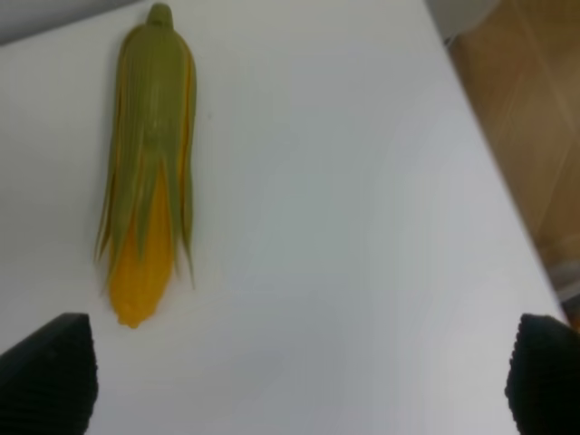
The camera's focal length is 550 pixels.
Q1. Can you tell if point (99, 151) is closer to the camera than point (507, 162)?
A1. Yes

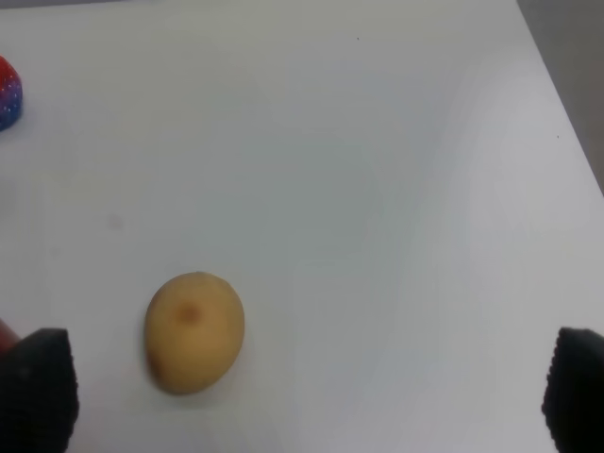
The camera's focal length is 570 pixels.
Q2. Can you tell if point (123, 138) is closer to the camera than point (163, 307)?
A2. No

